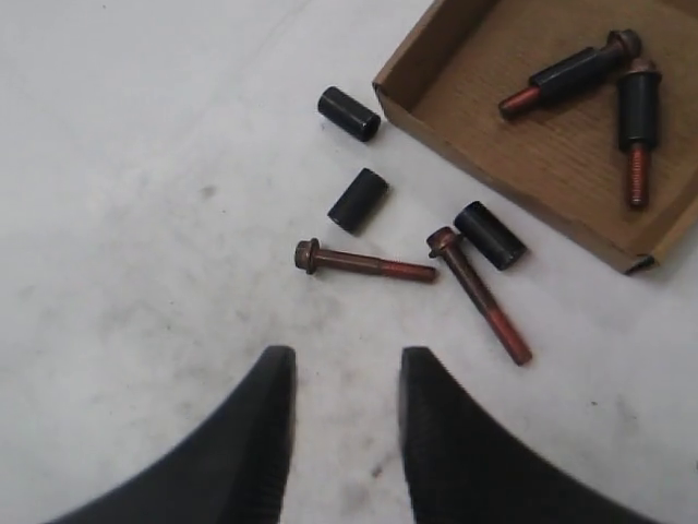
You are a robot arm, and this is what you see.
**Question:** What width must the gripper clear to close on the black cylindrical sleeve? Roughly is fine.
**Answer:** roughly 2 cm

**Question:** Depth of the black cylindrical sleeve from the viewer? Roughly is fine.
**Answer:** roughly 28 cm

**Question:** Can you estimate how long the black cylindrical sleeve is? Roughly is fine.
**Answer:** roughly 3 cm

